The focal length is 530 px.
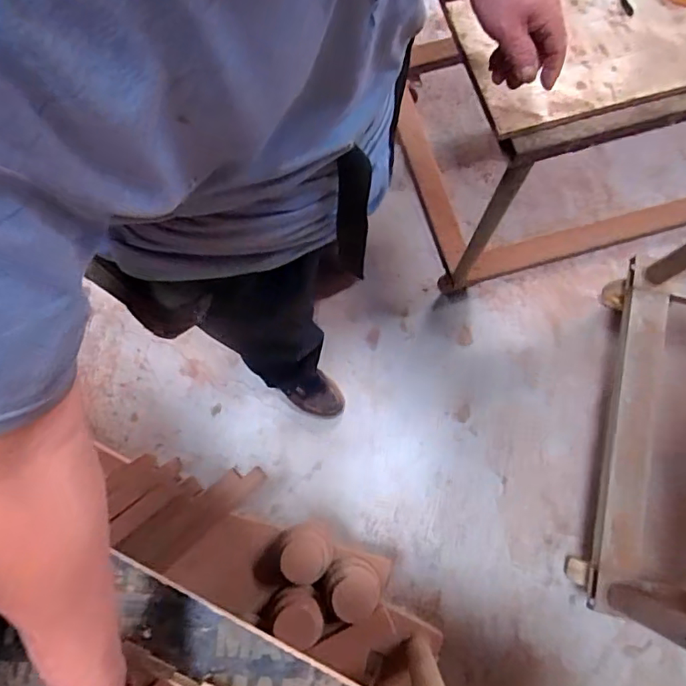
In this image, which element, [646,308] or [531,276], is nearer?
[646,308]

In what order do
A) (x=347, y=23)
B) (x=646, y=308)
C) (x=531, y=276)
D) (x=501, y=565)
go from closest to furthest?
(x=347, y=23), (x=646, y=308), (x=501, y=565), (x=531, y=276)

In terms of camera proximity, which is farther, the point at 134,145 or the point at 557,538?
the point at 557,538

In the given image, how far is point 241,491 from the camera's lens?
1.048 meters

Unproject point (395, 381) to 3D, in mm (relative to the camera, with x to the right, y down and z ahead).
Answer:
(131, 94, 1328)

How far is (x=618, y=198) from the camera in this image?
1.370 meters

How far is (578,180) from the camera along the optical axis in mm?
1402

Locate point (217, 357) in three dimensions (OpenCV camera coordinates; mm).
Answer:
(-314, 34, 1341)

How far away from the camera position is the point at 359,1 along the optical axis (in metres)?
0.269

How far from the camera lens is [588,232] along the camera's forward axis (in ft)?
3.896

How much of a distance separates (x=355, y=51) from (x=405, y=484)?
110.7 centimetres

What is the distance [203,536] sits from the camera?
1.033 metres

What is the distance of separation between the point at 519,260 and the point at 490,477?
20.10 inches

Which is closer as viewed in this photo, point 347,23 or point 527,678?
point 347,23

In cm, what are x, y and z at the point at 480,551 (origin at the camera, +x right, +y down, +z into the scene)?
(31.3, 47.1, 122.2)

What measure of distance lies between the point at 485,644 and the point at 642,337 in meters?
0.740

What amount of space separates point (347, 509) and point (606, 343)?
73.8 centimetres

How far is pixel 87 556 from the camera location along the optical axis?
14.35 inches

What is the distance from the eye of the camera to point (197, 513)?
3.379ft

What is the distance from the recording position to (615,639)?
3.894ft

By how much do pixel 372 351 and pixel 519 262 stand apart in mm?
413

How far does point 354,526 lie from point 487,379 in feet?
1.545

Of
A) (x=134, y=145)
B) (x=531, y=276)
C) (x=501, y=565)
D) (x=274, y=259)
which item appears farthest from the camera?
(x=531, y=276)
